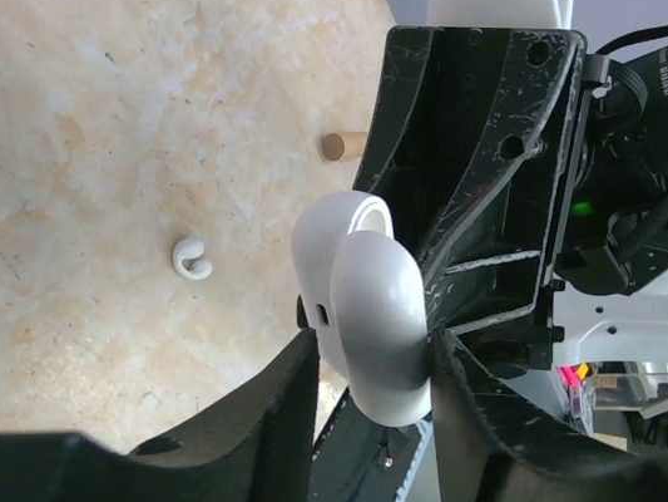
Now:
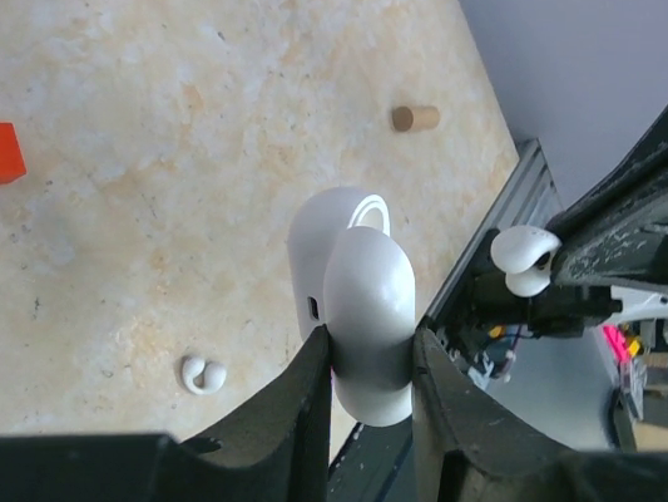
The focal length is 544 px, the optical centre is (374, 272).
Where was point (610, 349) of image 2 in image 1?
[560, 373]
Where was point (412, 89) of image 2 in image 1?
[344, 114]
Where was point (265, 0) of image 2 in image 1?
[166, 15]
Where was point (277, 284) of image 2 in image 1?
[184, 345]
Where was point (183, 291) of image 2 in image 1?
[58, 368]
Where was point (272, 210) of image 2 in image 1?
[177, 259]
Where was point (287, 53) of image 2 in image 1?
[195, 76]
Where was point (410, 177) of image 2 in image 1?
hidden
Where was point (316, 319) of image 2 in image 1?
moved
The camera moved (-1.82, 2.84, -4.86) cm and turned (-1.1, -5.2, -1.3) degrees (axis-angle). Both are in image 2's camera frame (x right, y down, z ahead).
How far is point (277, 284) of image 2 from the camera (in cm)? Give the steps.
In image 1: (184, 345)
Lens distortion: small
Without the rotation = (184, 345) rotated by (1.1, 5.2, 1.3) degrees = (237, 329)
Disparity in y = 329 - 284 = 45 px
Pixels from centre = 329 - 272 = 57 px
Depth = (focal length * move down - pixels from centre * move ahead) / disparity = (544 * 2.84 - 57 * (-4.86)) / 45 = (1544.96 - (-277.02)) / 45 = 1821.98 / 45 = 40.5 cm
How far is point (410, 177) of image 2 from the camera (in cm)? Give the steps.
In image 1: hidden, so can't triangulate
Estimated depth ≈ 54.5 cm
